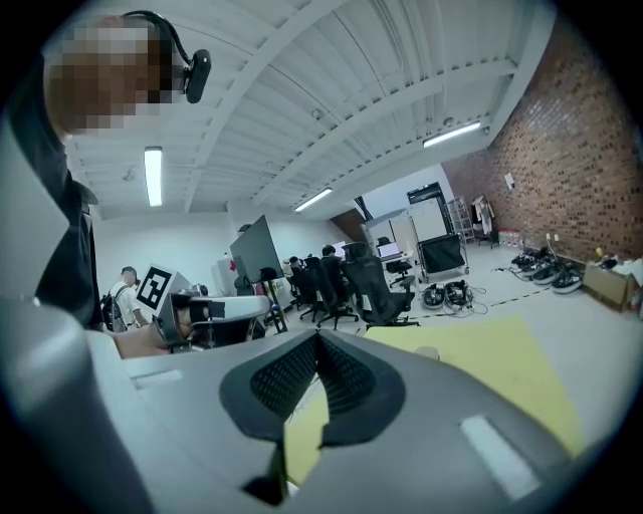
Which is further into the scene, the spot at pixel (345, 189) or the spot at pixel (453, 271)? Reply in plain English. Looking at the spot at pixel (345, 189) and the spot at pixel (453, 271), the one further back is the spot at pixel (345, 189).
Distance from the spot at pixel (409, 188) to the spot at pixel (351, 148)? Reply in plain English. The Euclidean distance from the spot at pixel (351, 148) to the spot at pixel (409, 188) measures 18.4 feet.
Camera distance of the spot at pixel (275, 123)? Reply in plain English. The spot at pixel (275, 123) is at a depth of 5.1 feet.
What's the z-distance of the spot at pixel (250, 237) from the camera? Reply in plain English. Relative to the camera, the spot at pixel (250, 237) sits at a depth of 5.8 feet.
Is the spot at pixel (351, 148) nearer to the camera than the spot at pixel (232, 163), or the other way round? Reply in plain English. Out of the spot at pixel (232, 163) and the spot at pixel (351, 148), closest to the camera is the spot at pixel (232, 163).
Find the distance between the spot at pixel (409, 188) and the camera. Reply in plain English. The spot at pixel (409, 188) appears at a camera distance of 21.3 feet.
